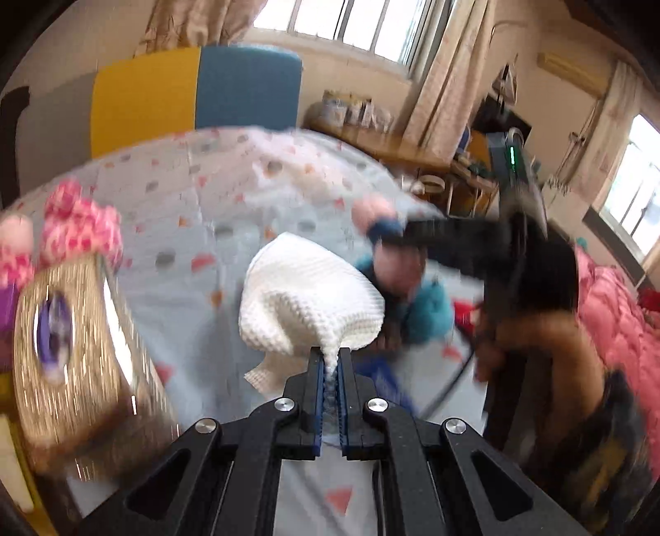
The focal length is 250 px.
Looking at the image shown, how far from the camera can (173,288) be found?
282 millimetres

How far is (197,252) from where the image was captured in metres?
0.331

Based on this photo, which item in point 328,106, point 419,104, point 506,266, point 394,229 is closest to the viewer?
point 506,266

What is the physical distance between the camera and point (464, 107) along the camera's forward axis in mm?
1108

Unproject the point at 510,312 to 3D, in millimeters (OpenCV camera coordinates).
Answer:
(114, 15, 129)

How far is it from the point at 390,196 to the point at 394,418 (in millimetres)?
653

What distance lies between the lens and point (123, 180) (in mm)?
403

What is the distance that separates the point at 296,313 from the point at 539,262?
142mm

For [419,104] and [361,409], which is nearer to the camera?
[361,409]

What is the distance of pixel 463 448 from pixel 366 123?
57.13 inches

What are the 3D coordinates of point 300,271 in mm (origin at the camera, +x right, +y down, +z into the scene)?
(-18, -11, 167)

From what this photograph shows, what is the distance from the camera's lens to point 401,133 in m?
1.363

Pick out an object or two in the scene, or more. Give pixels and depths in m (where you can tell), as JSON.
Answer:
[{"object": "gold glitter box", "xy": [78, 363]}, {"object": "white waffle-weave cloth", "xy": [305, 297], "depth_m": 0.149}]

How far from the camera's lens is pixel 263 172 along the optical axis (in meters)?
0.463

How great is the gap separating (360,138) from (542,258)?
3.363ft

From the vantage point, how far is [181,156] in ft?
1.653

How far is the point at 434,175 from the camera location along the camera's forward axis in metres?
1.038

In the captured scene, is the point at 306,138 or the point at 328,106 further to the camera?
the point at 328,106
